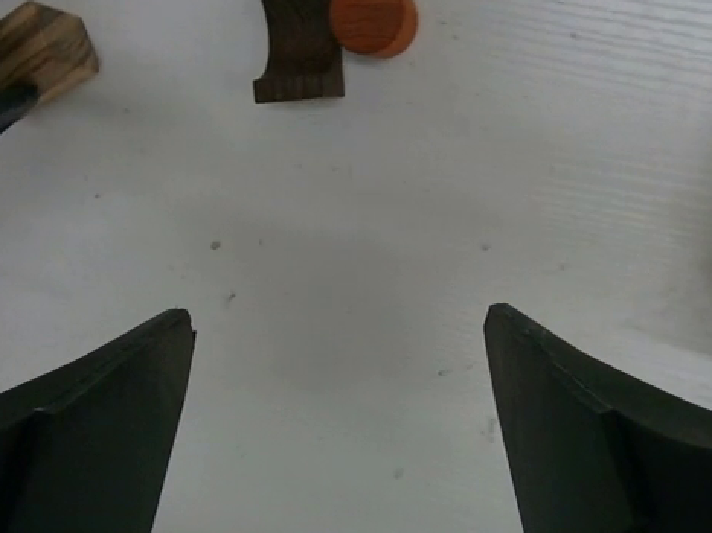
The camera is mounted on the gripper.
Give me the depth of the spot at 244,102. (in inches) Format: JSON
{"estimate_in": 10.5}

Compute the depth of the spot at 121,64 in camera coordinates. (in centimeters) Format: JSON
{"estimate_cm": 27.9}

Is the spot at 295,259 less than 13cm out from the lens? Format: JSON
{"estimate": false}

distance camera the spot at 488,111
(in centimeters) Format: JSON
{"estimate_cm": 24.0}

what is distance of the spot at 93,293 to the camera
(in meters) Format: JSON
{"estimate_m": 0.321}

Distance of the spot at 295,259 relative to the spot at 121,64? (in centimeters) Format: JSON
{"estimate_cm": 12.3}

